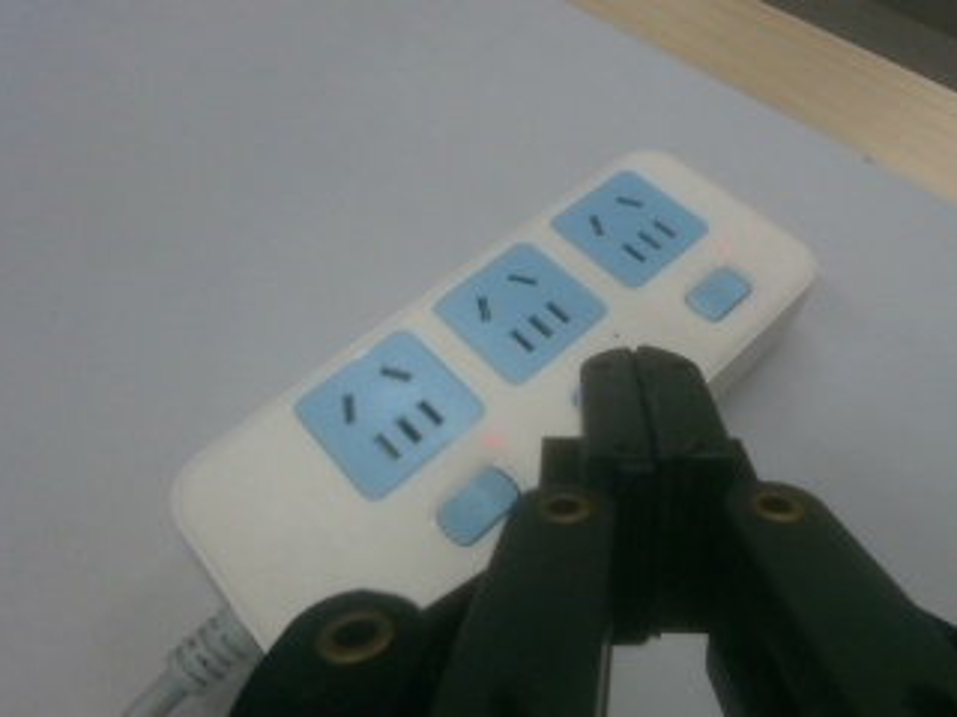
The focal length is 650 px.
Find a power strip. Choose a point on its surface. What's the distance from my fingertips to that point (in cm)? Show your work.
Where the fingertips would meet: at (627, 408), depth ≈ 11.2 cm
Power strip: at (351, 497), depth ≈ 14.3 cm
Ahead = object depth - fingertip depth = 14.3 - 11.2 = 3.1 cm
Right of the fingertips ≈ -5.8 cm
Down from the fingertips ≈ 2.2 cm
Distance = √(ahead² + right² + down²) = √(3.1² + (-5.8)² + 2.2²) = 6.9 cm
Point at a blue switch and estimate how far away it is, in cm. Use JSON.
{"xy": [716, 297], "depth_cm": 17.5}
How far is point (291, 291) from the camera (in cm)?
20.7
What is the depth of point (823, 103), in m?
0.298
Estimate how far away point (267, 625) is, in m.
0.129
